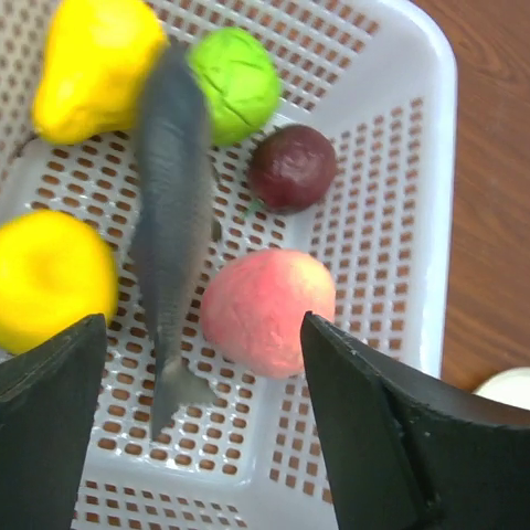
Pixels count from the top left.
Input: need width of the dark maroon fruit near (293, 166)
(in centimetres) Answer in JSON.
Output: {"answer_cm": 5.7}
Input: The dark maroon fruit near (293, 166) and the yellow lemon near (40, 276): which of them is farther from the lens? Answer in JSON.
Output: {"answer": "dark maroon fruit"}
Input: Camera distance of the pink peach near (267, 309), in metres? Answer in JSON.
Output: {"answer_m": 0.223}
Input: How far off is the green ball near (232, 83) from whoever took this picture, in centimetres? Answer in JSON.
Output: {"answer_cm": 25.1}
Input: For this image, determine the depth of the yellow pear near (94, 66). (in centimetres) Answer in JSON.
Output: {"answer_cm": 22.3}
